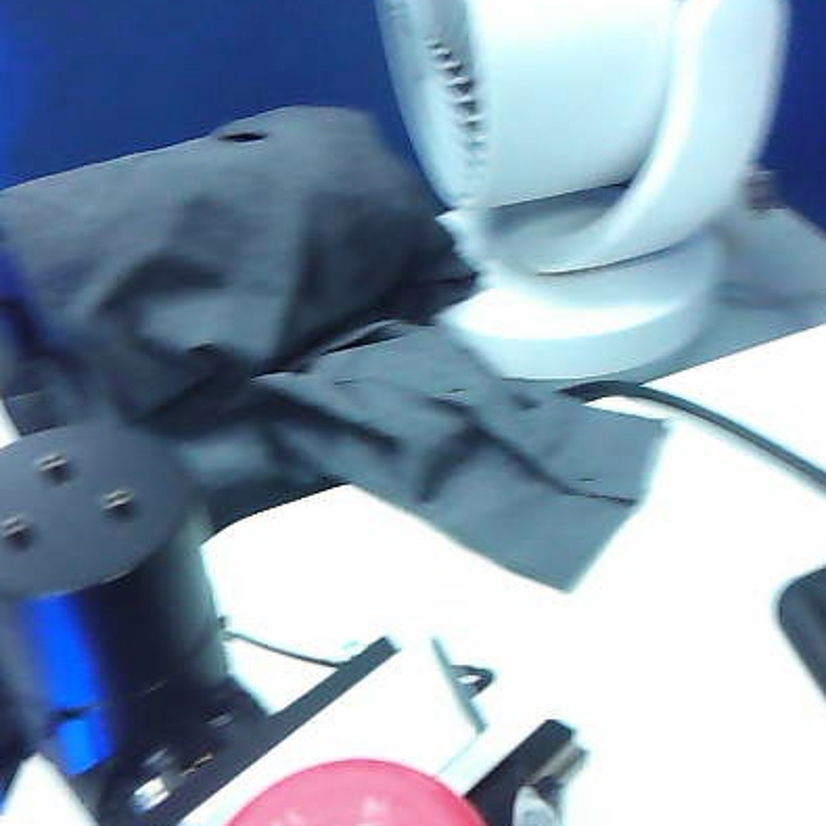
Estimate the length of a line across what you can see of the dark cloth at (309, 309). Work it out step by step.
Real span ≈ 21.7 cm
Edges: (272, 502), (349, 111)
Span in the image = √((349 − 272)² + (502 − 111)²) = 399 px
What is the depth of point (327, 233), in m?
0.480
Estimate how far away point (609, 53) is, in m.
0.445
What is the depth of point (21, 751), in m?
0.273
